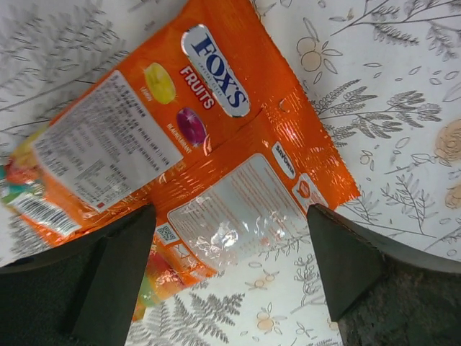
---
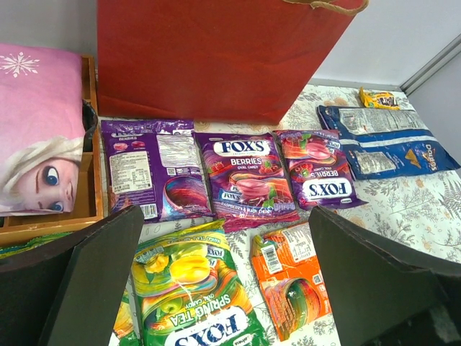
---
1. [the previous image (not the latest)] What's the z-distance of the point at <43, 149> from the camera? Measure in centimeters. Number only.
13.7
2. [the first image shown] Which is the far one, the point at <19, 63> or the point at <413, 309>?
point at <19, 63>
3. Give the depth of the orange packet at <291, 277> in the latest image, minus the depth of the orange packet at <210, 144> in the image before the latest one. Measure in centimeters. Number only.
23.7
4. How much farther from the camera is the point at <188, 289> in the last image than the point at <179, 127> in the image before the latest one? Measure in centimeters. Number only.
18.0
